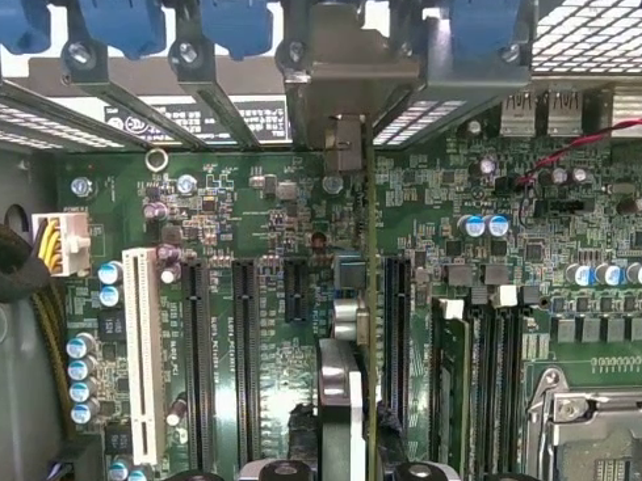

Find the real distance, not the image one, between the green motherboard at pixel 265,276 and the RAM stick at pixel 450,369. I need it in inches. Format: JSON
{"estimate_in": 3.2}

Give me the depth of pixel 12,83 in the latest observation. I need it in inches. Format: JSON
{"estimate_in": 4.1}

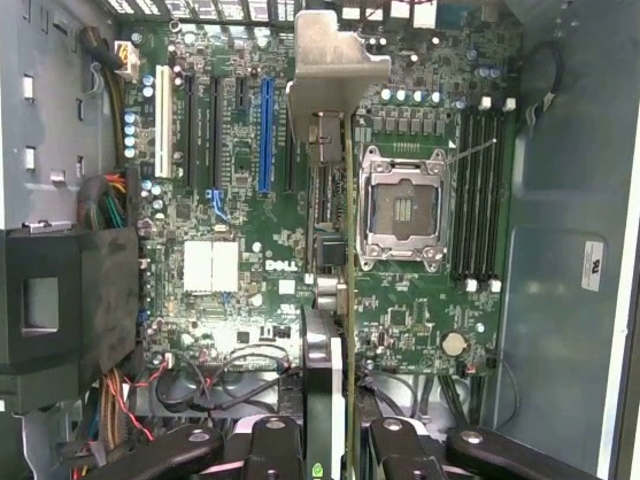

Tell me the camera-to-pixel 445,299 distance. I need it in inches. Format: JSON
{"estimate_in": 15.4}

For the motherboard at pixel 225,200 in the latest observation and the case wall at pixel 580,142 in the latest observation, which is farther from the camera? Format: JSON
{"estimate": "motherboard"}

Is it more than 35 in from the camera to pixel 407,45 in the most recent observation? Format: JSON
{"estimate": false}

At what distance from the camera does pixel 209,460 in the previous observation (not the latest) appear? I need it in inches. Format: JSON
{"estimate_in": 8.4}

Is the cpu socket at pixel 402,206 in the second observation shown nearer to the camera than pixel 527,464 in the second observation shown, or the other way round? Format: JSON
{"estimate": "pixel 527,464 in the second observation shown"}

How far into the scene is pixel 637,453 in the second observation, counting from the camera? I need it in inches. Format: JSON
{"estimate_in": 9.9}

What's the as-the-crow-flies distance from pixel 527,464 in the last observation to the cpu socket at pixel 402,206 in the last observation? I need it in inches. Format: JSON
{"estimate_in": 11.9}

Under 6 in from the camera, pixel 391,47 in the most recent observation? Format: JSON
{"estimate": false}

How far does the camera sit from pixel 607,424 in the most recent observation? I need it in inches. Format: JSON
{"estimate_in": 9.9}

